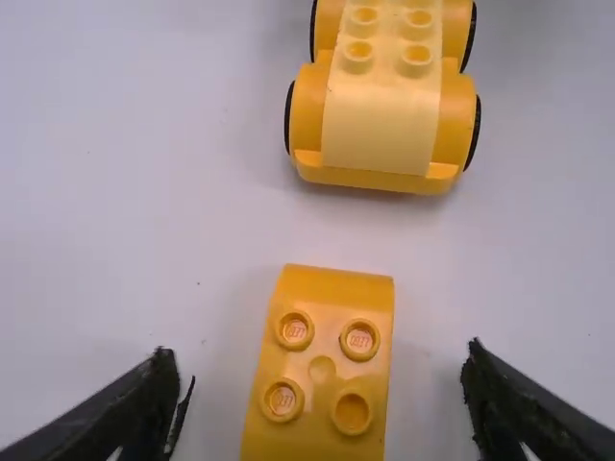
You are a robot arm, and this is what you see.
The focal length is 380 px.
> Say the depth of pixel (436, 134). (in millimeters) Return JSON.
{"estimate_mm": 111}
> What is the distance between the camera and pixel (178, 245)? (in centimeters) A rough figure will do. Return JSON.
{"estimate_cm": 13}
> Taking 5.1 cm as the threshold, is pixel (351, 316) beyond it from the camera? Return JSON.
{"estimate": true}
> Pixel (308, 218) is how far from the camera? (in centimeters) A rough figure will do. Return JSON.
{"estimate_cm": 13}
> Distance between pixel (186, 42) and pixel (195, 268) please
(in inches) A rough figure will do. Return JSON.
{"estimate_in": 5}
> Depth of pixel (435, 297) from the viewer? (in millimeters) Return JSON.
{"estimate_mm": 118}
